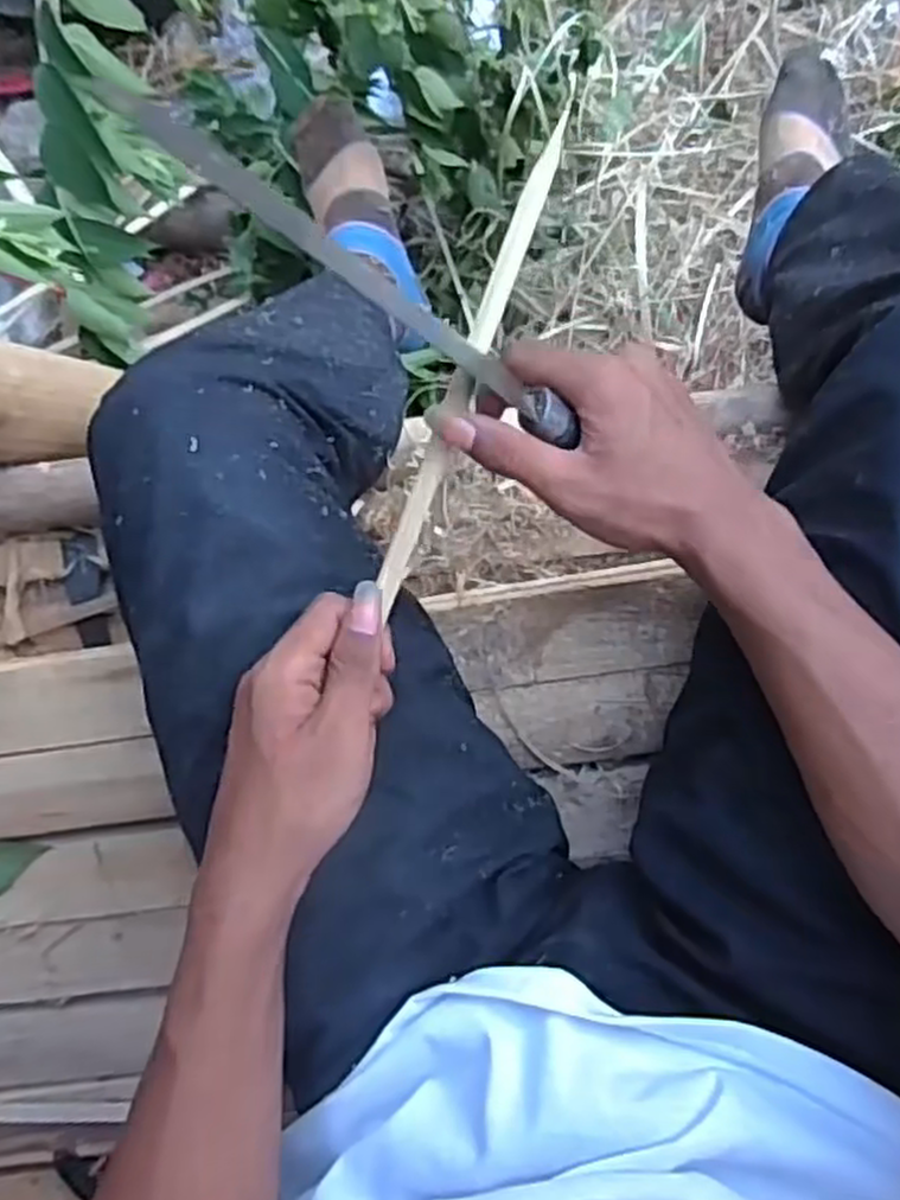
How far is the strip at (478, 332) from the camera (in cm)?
36.4
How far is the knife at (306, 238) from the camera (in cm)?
31.0
